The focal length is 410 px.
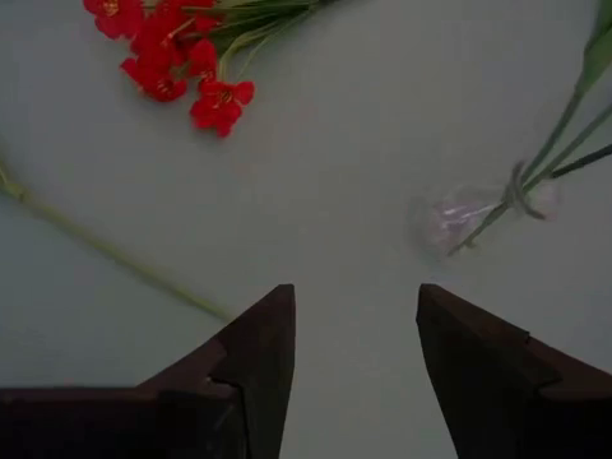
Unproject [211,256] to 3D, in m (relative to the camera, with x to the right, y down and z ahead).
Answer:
(-0.064, 0.019, 0.282)

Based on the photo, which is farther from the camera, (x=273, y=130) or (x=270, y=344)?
(x=273, y=130)

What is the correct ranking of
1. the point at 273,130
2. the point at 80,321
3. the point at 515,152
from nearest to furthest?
1. the point at 80,321
2. the point at 273,130
3. the point at 515,152

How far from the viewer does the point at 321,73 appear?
35.6cm

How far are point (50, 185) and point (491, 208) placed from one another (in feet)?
1.16

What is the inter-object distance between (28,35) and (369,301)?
298 mm

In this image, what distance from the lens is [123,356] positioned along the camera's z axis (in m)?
0.25

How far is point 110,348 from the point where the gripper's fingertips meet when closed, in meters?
0.20

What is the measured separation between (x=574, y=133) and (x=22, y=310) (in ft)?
1.77

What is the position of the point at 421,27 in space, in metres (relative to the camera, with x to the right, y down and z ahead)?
(0.117, -0.205, 0.414)

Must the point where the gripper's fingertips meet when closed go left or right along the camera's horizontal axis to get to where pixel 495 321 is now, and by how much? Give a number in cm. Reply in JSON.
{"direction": "right", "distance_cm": 2.3}

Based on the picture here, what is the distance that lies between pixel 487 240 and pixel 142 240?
0.950ft

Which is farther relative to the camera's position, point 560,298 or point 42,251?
point 560,298

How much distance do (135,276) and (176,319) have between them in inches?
1.47

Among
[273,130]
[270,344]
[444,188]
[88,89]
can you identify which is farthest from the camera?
[444,188]

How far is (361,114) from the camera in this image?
358 millimetres

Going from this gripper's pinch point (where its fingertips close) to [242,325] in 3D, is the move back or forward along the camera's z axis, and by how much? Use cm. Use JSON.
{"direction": "back", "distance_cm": 2.9}

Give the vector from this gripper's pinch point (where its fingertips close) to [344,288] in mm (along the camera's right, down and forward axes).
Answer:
(15, 24, 200)

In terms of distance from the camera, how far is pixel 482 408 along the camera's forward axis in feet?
0.23

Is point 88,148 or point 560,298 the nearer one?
point 88,148

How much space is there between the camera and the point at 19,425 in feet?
0.12

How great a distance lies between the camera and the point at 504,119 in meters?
0.42

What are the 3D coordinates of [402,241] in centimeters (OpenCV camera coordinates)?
(7.9, 1.0, 33.8)

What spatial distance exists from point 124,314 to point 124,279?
0.070 feet

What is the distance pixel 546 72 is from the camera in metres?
0.47

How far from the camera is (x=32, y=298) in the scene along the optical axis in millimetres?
241

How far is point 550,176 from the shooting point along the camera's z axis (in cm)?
42.3
